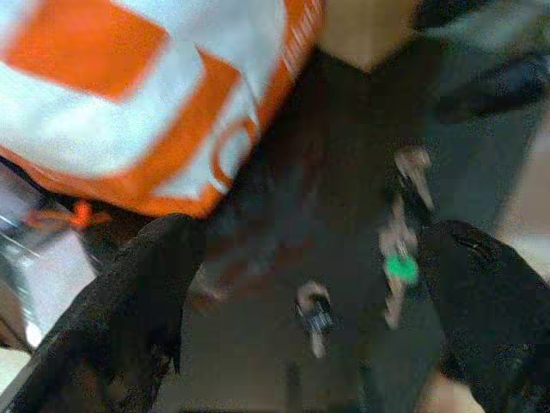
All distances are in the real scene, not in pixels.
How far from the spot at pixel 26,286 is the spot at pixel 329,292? About 25.8 centimetres
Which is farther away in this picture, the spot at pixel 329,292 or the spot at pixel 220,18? The spot at pixel 329,292
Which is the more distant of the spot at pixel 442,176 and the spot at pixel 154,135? The spot at pixel 442,176
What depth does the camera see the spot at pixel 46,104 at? About 18.8 centimetres
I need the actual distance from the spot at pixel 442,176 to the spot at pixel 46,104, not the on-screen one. About 28.2 centimetres
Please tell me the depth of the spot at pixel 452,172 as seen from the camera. About 29.0 centimetres
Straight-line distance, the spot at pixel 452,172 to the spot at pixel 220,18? About 21.5 centimetres
